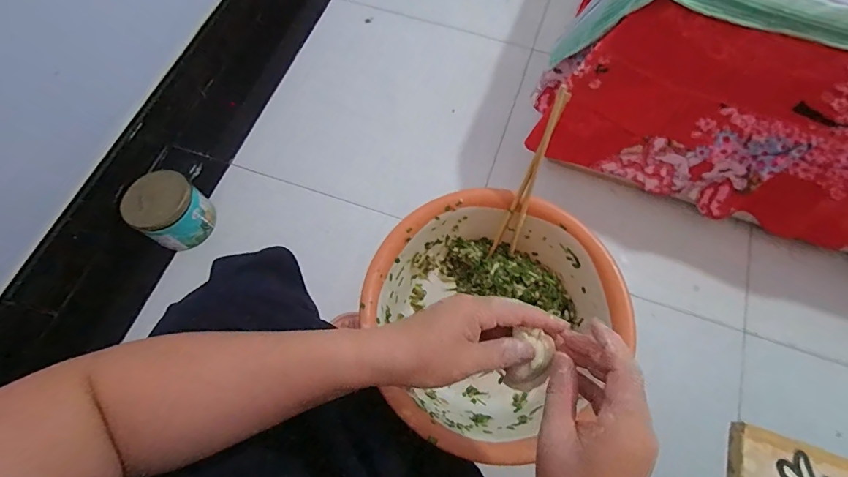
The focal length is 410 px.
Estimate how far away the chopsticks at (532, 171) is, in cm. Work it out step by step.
Endpoints: (565, 84), (492, 254)
Real size ≈ 21.5 cm
Size in pixels = √((565 - 492)² + (254 - 84)²) = 185 px
Depth = focal length · real size / size in pixels = 410 · 21.5 / 185 = 47.6 cm
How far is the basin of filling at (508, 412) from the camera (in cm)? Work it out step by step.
Endpoints: (577, 219), (397, 415)
Real size ≈ 32.7 cm
Size in pixels = √((577 - 397)² + (415 - 219)²) = 266 px
Depth = focal length · real size / size in pixels = 410 · 32.7 / 266 = 50.4 cm
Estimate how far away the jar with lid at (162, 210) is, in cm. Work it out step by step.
Endpoints: (130, 185), (211, 233)
Real size ≈ 19.8 cm
Size in pixels = √((211 - 130)² + (233 - 185)²) = 94 px
Depth = focal length · real size / size in pixels = 410 · 19.8 / 94 = 86.4 cm
